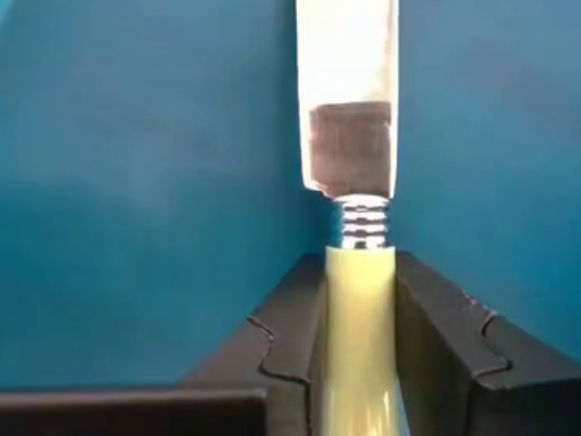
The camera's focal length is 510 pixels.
What's the camera's distance to the spot at x=450, y=132 (centimetres)? Format: JSON
Answer:
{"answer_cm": 10.3}
How far does the metal blade seen at x=347, y=57 lie from the point of view of this shot (centimetres)? Format: JSON
Answer:
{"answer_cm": 9.1}
How far is the spot at x=545, y=236 from where the picture was taken (centimetres)? Format: JSON
Answer:
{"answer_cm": 10.7}
How far into the scene is the spot at x=272, y=116, counting from the camera (centimetres)? Format: JSON
Answer:
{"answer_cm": 10.2}
From this vantage point, how far off is the spot at x=297, y=261 (centimetres)? Format: JSON
Answer:
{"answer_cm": 10.1}
Do you think the spot at x=505, y=69 or the spot at x=480, y=408 is closer to the camera? Format: JSON
Answer:
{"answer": "spot at x=480, y=408"}
how far between the spot at x=297, y=261 and the spot at x=480, y=408
[centimetres] Format: JSON
Answer:
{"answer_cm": 4.8}
